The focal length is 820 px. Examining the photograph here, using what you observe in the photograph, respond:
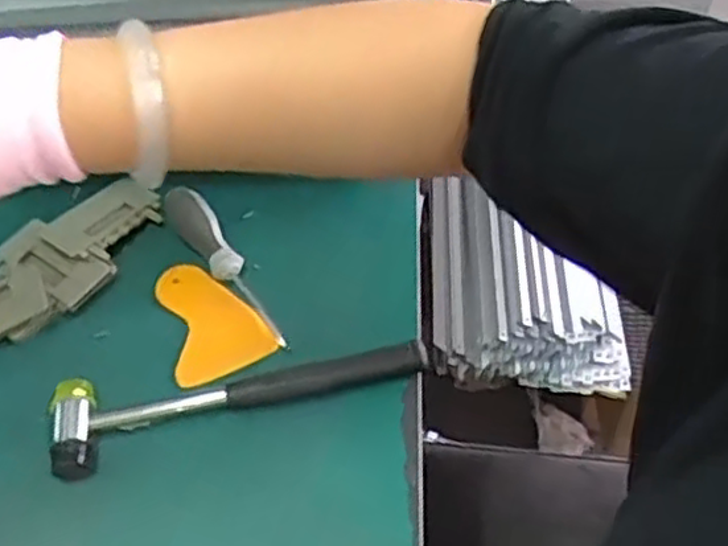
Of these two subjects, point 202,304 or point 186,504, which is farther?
point 202,304

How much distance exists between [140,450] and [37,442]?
7.1cm

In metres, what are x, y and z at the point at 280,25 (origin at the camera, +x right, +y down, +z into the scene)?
(-0.038, -0.114, 0.376)

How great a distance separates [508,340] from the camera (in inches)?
29.00

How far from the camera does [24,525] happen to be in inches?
20.62

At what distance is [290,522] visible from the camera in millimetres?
522

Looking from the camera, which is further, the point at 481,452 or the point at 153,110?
the point at 481,452

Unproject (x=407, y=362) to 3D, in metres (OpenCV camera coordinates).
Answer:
(0.030, 0.060, 0.556)

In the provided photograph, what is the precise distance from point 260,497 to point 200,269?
17.8cm

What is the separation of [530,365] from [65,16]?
0.472m

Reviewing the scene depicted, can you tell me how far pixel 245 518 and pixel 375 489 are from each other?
0.269 ft

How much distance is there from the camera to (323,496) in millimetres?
530

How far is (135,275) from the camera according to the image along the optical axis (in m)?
0.625

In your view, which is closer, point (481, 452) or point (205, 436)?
point (205, 436)

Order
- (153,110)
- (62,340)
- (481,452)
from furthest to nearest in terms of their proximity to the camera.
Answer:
(481,452), (62,340), (153,110)

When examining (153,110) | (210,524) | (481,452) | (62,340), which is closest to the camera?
(153,110)

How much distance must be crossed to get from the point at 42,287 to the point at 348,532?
281 millimetres

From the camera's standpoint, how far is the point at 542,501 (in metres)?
0.658

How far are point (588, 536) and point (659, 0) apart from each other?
1.411 meters

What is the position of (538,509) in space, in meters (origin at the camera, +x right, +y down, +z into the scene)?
(0.139, 0.187, 0.653)

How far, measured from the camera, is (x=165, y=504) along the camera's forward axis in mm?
524

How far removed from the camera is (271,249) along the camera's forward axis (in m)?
0.621

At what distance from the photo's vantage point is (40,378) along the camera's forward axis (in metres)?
0.582
